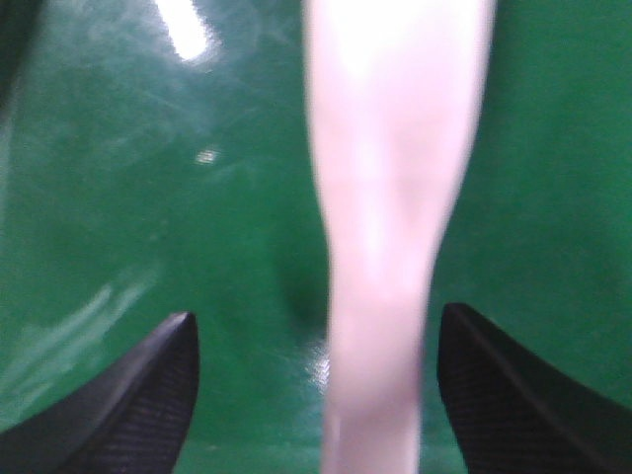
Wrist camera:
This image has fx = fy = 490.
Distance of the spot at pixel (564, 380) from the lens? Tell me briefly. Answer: The depth of the spot at pixel (564, 380) is 8.7 cm.
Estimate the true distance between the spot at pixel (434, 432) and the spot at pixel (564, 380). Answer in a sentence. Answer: A string stretched from the spot at pixel (434, 432) to the spot at pixel (564, 380) would measure 14.3 cm.
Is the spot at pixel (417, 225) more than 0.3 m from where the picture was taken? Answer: nope
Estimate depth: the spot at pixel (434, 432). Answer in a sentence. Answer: Relative to the camera, the spot at pixel (434, 432) sits at a depth of 21.5 cm.
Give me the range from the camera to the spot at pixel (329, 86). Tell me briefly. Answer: The spot at pixel (329, 86) sits 14.6 cm from the camera.
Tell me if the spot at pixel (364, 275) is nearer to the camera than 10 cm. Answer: nope
